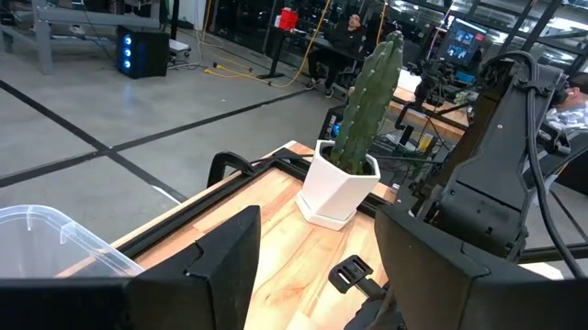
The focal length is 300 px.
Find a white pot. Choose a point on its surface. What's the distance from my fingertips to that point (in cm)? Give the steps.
Where the fingertips would meet: at (323, 220), depth ~ 11.0 cm
White pot: at (333, 192), depth ~ 55.6 cm
Ahead = object depth - fingertip depth = 55.6 - 11.0 = 44.6 cm
Right of the fingertips ~ 6.1 cm
Down from the fingertips ~ 2.7 cm
Straight-line distance = sqrt(ahead**2 + right**2 + down**2) = sqrt(44.6**2 + 6.1**2 + 2.7**2) = 45.1 cm
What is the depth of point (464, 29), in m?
2.594
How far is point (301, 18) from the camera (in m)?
4.521
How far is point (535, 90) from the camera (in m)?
0.295
